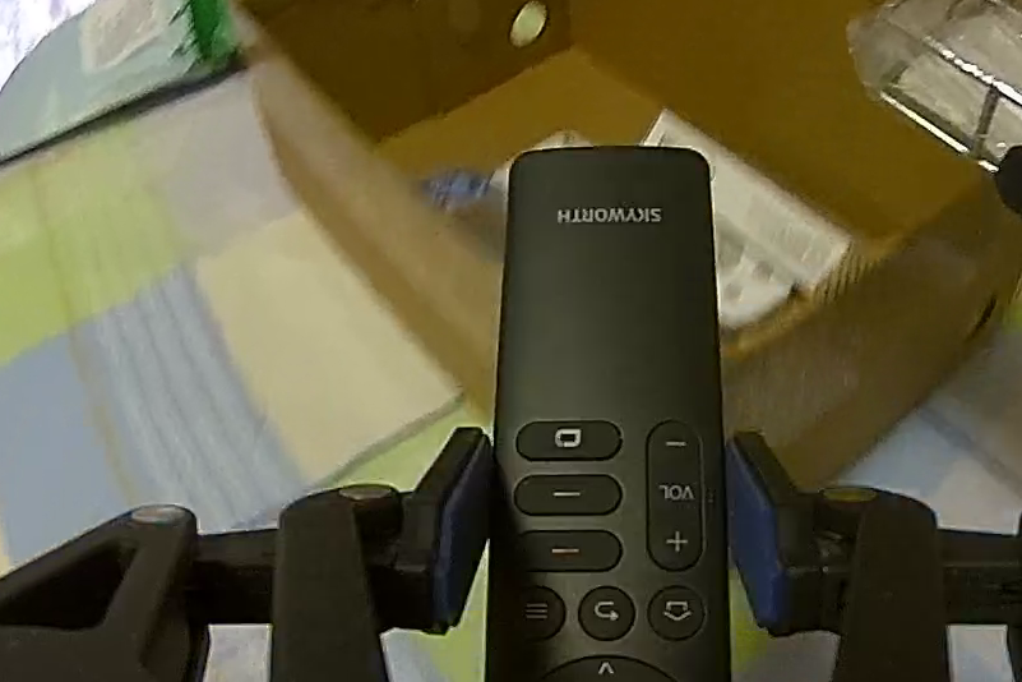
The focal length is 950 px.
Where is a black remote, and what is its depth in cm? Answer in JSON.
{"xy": [606, 377], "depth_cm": 15.7}
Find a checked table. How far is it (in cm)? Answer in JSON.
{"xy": [36, 377], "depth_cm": 42.5}
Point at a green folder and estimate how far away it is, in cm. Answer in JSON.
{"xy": [176, 32], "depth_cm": 58.6}
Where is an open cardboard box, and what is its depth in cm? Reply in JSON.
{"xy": [380, 185], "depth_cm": 34.8}
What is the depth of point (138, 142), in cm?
57.0
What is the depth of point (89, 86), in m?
0.579
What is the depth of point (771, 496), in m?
0.117
